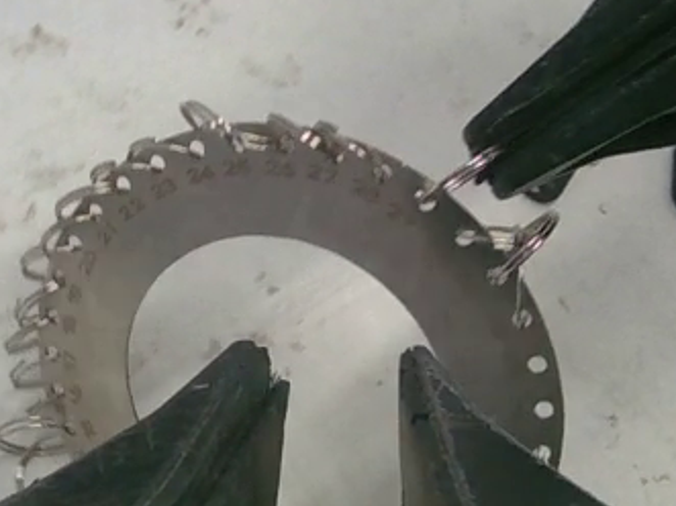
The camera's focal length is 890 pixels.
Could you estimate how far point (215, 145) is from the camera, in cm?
20.3cm

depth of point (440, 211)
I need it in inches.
8.0in

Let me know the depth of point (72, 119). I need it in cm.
32.0cm

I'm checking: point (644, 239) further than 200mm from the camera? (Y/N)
Y

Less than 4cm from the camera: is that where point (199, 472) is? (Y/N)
N

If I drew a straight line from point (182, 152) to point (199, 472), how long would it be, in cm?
12.3cm

